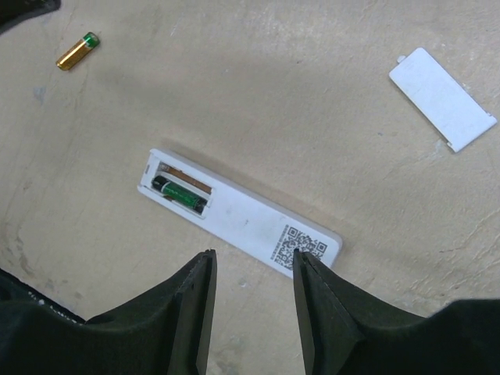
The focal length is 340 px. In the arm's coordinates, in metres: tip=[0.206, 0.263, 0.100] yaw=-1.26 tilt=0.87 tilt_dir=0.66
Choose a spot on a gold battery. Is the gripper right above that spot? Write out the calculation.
Gold battery: pixel (86, 44)
Where the gripper would land: (295, 233)
Error right in the image ≈ -0.182 m
Error up in the image ≈ 0.147 m
Image right, in the arm's axes = (cos(yaw), sin(yaw)) = (cos(-1.26), sin(-1.26)) = (0.306, -0.952)
Image up, in the arm's axes = (-sin(yaw), cos(yaw)) = (0.952, 0.306)
Move = error right × image right + error up × image up = -0.182 × (0.306, -0.952) + 0.147 × (0.952, 0.306) = (0.084, 0.218) m
Target = tip + move = (0.206, 0.263) + (0.084, 0.218) = (0.290, 0.481) m
Distance to move = √(0.084² + 0.218²) = 0.234 m
Lined up (within 0.02 m)? 0.234 ≥ 0.02, so no
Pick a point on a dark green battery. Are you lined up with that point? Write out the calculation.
Dark green battery: pixel (183, 195)
Where the gripper would land: (295, 233)
Error right in the image ≈ -0.082 m
Error up in the image ≈ 0.023 m
Image right, in the arm's axes = (cos(yaw), sin(yaw)) = (cos(-1.26), sin(-1.26)) = (0.306, -0.952)
Image up, in the arm's axes = (-sin(yaw), cos(yaw)) = (0.952, 0.306)
Move = error right × image right + error up × image up = -0.082 × (0.306, -0.952) + 0.023 × (0.952, 0.306) = (-0.003, 0.085) m
Target = tip + move = (0.206, 0.263) + (-0.003, 0.085) = (0.203, 0.348) m
Distance to move = √((-0.003)² + 0.085²) = 0.085 m
Lined up (within 0.02 m)? 0.085 ≥ 0.02, so no
